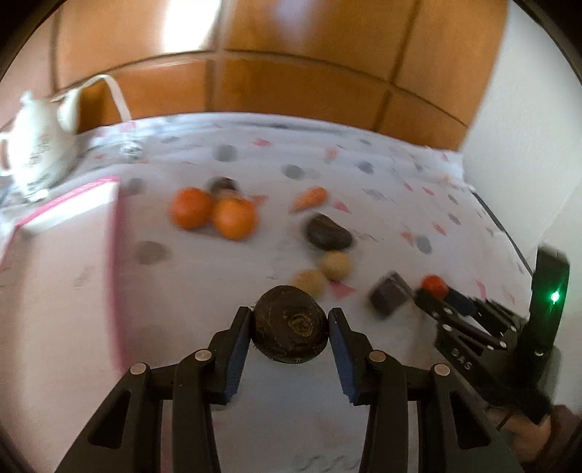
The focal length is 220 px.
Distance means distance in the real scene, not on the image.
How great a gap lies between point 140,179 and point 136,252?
0.12 m

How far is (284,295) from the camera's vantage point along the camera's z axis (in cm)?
11.6

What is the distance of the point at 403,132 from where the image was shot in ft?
1.55

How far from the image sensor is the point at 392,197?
1.031 feet

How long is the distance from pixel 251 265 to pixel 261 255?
0.01 meters

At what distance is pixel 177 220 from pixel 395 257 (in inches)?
8.86

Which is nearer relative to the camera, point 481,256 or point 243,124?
point 481,256

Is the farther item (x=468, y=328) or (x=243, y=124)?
(x=243, y=124)

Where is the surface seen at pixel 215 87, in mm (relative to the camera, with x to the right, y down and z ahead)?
(-139, -317, 323)

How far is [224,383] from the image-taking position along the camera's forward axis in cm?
6.4

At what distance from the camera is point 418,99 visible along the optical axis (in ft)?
1.30

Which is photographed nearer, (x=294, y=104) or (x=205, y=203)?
(x=205, y=203)

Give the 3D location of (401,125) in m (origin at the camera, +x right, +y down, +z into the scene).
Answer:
(0.290, -0.330, 0.455)

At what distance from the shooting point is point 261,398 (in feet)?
0.38

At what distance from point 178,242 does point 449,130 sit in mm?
750

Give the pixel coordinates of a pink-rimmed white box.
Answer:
(66, 247)

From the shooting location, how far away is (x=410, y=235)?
0.26 m

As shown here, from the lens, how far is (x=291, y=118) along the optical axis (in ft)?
1.31

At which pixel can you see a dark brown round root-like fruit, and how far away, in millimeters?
(290, 329), 104 millimeters
